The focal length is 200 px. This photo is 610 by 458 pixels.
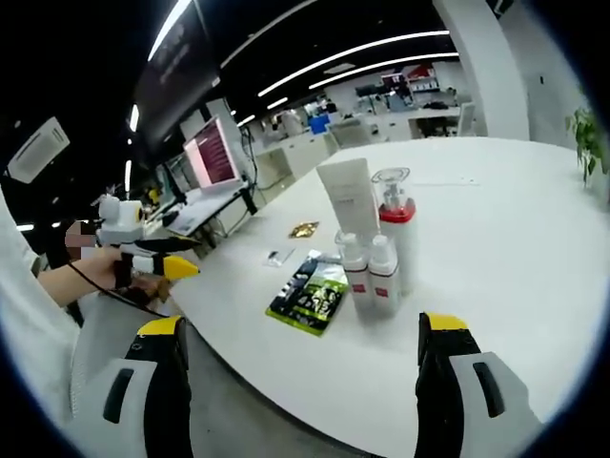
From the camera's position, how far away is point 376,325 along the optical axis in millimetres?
228

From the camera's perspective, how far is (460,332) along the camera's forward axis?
6.4 centimetres

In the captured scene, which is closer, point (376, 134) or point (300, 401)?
point (300, 401)

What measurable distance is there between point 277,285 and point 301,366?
0.18 meters

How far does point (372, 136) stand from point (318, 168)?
1994 mm

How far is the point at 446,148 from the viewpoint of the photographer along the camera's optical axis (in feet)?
2.15

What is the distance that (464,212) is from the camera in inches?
12.65

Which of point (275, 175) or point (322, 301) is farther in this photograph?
point (275, 175)

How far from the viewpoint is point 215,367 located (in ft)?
0.85

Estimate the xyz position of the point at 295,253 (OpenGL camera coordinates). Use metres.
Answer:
(-0.012, -0.051, -0.439)

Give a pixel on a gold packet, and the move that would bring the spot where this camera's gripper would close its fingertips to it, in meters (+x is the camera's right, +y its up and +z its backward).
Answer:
(305,229), offset (-0.002, 0.057, -0.384)

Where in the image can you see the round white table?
[496, 239]

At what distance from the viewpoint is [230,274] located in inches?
18.37

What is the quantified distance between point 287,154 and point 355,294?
299.9cm

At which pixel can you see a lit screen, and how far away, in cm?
[211, 157], 63.9 cm

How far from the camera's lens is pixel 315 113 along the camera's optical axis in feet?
16.18

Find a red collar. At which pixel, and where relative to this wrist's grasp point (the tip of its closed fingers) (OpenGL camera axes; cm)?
(397, 214), offset (9.0, 7.2, -6.8)

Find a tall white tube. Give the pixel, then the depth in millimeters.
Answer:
(348, 197), 223 millimeters

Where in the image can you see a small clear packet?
(279, 257)

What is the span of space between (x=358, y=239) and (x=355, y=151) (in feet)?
3.31

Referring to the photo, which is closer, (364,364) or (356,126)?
(364,364)

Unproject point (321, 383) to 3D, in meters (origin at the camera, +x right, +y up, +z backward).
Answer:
(0.024, -0.180, -0.187)

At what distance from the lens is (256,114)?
4.67 m
